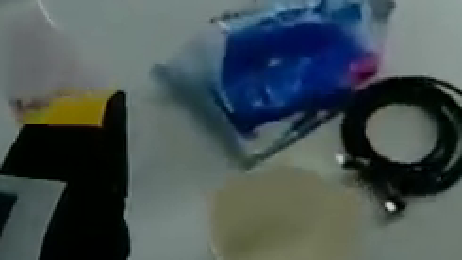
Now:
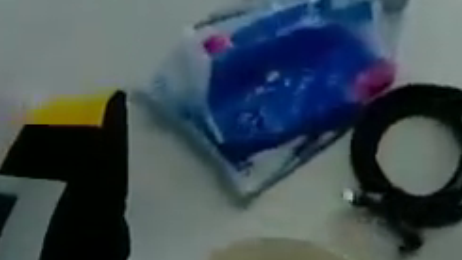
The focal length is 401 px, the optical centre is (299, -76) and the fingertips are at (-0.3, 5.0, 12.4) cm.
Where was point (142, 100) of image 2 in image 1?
[162, 77]
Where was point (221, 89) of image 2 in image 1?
[233, 67]
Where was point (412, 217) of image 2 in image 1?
[398, 185]
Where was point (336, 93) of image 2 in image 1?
[331, 79]
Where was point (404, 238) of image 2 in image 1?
[389, 200]
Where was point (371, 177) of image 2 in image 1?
[360, 148]
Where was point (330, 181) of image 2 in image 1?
[325, 149]
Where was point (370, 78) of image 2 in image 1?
[360, 67]
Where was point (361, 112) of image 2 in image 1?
[352, 96]
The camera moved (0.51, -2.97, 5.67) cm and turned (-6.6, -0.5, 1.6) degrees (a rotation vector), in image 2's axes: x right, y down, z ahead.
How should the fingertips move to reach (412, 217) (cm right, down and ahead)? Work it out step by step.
In image 1: (398, 185)
Lens distortion: too large to triangulate
Estimated depth ≈ 18.8 cm
Right of the camera ≈ 6.8 cm
Down from the camera ≈ 17.8 cm
From the fingertips = (right, down, depth) - fingertips = (6.8, 17.8, 18.8) - (-0.3, 5.0, 12.4) = (7.1, 12.8, 6.4) cm
Between the fingers? no
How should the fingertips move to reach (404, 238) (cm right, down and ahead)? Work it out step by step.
In image 1: (389, 200)
Lens distortion: too large to triangulate
Estimated depth ≈ 17.4 cm
Right of the camera ≈ 6.1 cm
Down from the camera ≈ 18.3 cm
From the fingertips = (right, down, depth) - fingertips = (6.1, 18.3, 17.4) - (-0.3, 5.0, 12.4) = (6.4, 13.3, 5.0) cm
Between the fingers? no
